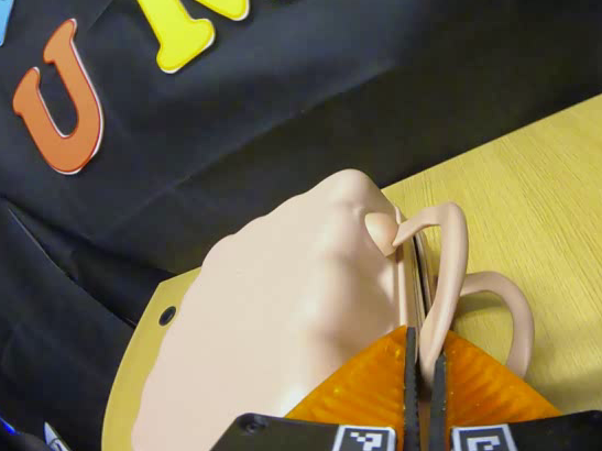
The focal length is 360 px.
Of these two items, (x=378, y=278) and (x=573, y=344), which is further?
(x=573, y=344)

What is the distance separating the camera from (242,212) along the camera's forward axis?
1.948ft

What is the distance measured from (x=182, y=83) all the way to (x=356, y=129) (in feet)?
0.890

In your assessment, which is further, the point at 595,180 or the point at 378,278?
the point at 595,180

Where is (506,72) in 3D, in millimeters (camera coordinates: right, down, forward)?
(253, -227, 349)

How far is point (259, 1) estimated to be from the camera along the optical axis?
356mm

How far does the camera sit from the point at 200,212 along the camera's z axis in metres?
0.612

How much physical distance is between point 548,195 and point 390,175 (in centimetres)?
23.9

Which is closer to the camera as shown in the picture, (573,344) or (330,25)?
(573,344)

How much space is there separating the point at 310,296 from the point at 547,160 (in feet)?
1.195

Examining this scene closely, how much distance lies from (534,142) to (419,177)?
0.175m

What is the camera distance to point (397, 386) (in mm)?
100

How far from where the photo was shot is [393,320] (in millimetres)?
156

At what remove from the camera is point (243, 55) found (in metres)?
0.409

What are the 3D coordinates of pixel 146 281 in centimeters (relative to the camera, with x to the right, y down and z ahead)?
(-40.1, 16.2, 81.6)

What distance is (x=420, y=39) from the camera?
1.137 ft

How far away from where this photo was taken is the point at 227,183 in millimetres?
555

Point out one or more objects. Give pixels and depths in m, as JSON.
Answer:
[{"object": "black cloth wall", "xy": [496, 25], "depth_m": 0.310}, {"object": "pink suitcase", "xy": [265, 323], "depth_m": 0.165}]
